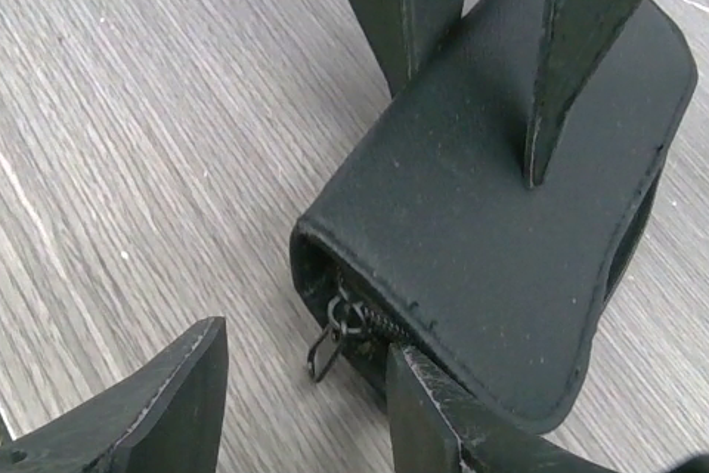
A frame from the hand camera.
### For alignment with the zip at x=358, y=325, is a left correction of the hand required? (yes/no)
no

### Please estimate how far the zip at x=358, y=325 lies ahead of the gripper tips along its pointing axis. (Unit: centimeters) Leave out the unit.
1.3

